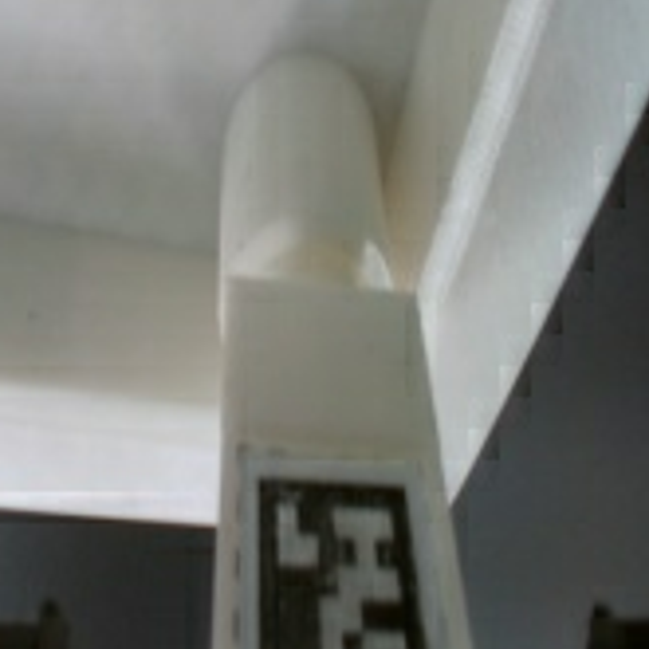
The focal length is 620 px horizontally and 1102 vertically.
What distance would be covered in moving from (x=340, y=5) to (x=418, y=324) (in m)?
0.04

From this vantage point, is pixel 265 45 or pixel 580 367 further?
pixel 580 367

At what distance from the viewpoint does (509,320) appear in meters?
0.12

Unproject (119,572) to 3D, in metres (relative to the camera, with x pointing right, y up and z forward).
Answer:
(-0.071, -0.048, 0.211)

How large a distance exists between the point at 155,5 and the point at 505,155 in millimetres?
62

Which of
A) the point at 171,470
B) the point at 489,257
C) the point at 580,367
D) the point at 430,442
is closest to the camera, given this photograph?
the point at 430,442

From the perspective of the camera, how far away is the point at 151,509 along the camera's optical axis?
13.7cm

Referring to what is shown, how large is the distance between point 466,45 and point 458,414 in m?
0.05

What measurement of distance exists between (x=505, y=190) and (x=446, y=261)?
1.2 centimetres

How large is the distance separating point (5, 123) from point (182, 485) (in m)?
0.06

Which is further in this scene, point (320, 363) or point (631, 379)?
point (631, 379)

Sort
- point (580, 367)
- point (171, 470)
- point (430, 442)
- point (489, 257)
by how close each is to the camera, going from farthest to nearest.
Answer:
point (580, 367)
point (171, 470)
point (489, 257)
point (430, 442)

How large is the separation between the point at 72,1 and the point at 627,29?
8.9 centimetres

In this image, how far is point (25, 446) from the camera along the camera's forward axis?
123 mm

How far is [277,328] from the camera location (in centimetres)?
9.1

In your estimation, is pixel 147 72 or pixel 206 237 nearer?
pixel 147 72

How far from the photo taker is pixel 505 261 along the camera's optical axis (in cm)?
11.2

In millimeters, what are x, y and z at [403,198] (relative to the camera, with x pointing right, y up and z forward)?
(15, 14, 120)

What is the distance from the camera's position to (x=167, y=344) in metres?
0.13

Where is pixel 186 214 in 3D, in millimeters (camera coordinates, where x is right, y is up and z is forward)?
(-30, 13, 132)

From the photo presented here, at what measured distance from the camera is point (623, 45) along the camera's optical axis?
9.3 cm

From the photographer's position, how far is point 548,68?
9.3 cm

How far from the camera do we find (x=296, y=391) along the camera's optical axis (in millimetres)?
87
